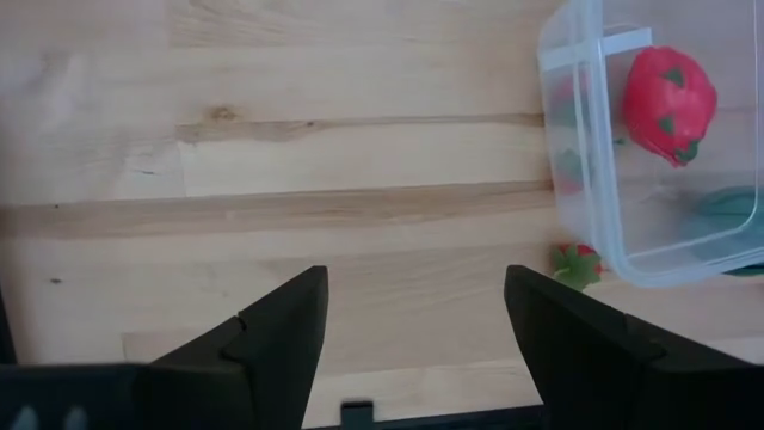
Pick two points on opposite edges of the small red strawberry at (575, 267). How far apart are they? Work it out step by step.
True size ≈ 3.1 cm
Edge pixels: (554, 269), (600, 266)
Size in pixels = √((600 - 554)² + (269 - 266)²) = 46 px
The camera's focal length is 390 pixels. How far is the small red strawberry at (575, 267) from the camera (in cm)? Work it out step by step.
Depth = focal length × true size / size in pixels = 390 × 3.1 / 46 = 26.3 cm
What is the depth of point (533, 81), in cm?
26.4
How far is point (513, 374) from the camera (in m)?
0.306
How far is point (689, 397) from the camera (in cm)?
5.0
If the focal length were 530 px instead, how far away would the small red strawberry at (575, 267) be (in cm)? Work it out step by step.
Depth = focal length × true size / size in pixels = 530 × 3.1 / 46 = 35.7 cm
